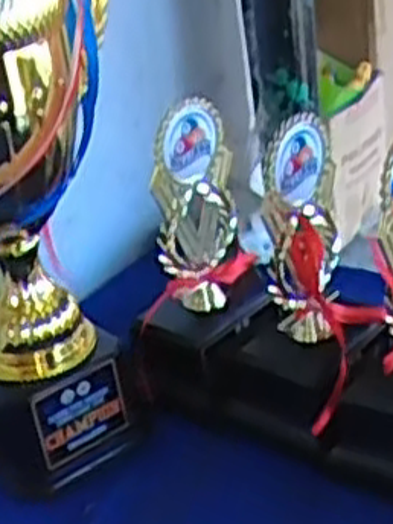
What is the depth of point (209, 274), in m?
0.645
